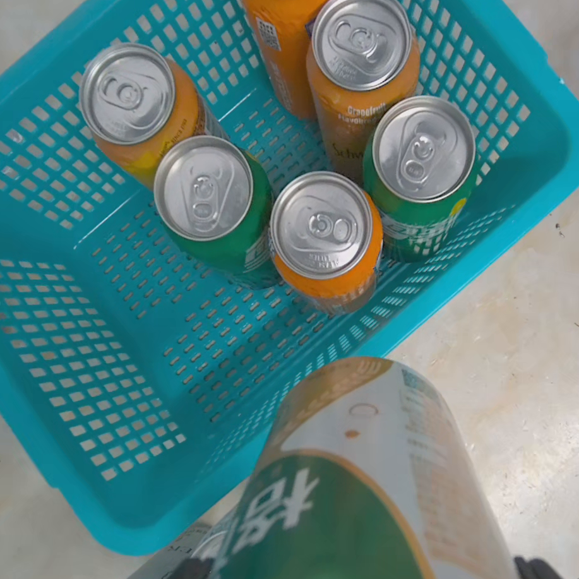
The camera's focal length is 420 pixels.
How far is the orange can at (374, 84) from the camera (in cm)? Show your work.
Actual span ≈ 6.0 cm
Opposite edges: (310, 84), (417, 84)
Span in the image = 417 - 310 = 107 px
Depth = focal length × actual span / span in the image = 420 × 6.0 / 107 = 23.6 cm
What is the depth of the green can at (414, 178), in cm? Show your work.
Actual span ≈ 5.9 cm
Opposite edges: (364, 178), (477, 178)
Span in the image = 477 - 364 = 113 px
Depth = focal length × actual span / span in the image = 420 × 5.9 / 113 = 21.9 cm
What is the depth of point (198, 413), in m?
0.33
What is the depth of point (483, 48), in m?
0.25
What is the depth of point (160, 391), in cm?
33.0
